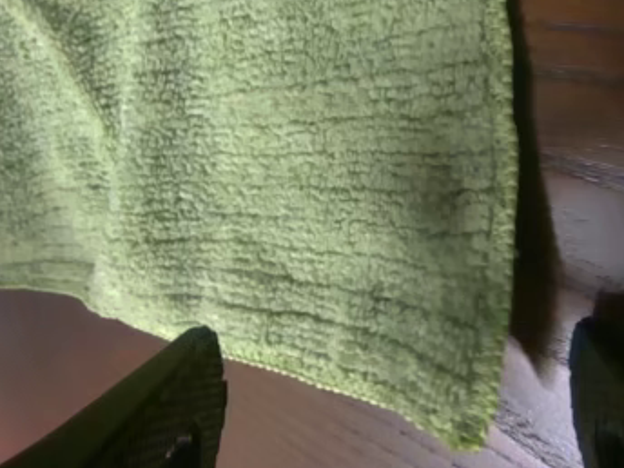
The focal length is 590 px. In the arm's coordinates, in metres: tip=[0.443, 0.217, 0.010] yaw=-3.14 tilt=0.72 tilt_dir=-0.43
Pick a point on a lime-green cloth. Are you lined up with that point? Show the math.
Lime-green cloth: at (196, 0)
Where the gripper would land if lowered straight down: (445, 330)
Offset right in the image ≈ -0.074 m
Offset up in the image ≈ 0.063 m
Image right, in the arm's axes = (cos(yaw), sin(yaw)) = (cos(-3.14), sin(-3.14)) = (-1.000, -0.002)
Image up, in the arm's axes = (-sin(yaw), cos(yaw)) = (0.002, -1.000)
Move = offset right * image right + offset up * image up = -0.074 * (-1.000, -0.002) + 0.063 * (0.002, -1.000) = (0.074, -0.063) m
Target = tip + move = (0.443, 0.217) + (0.074, -0.063) = (0.517, 0.154) m
Distance to move = sqrt(0.074^2 + (-0.063)^2) = 0.097 m
Lined up (within 0.02 m)? 0.097 >= 0.02, so no
